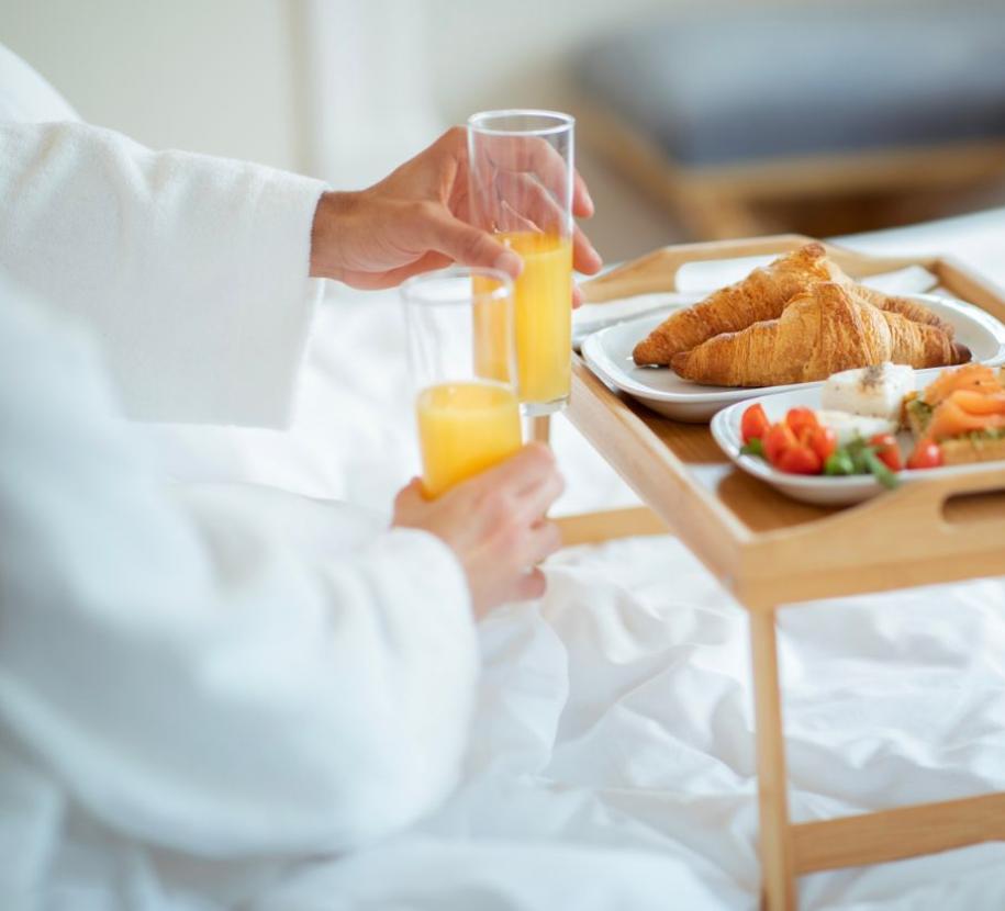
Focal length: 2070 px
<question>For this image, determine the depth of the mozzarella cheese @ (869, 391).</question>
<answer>around 1.005 m</answer>
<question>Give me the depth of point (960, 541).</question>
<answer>around 0.918 m</answer>
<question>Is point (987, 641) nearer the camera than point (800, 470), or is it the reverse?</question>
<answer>point (800, 470)</answer>
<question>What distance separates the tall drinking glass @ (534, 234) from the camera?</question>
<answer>around 1.059 m</answer>
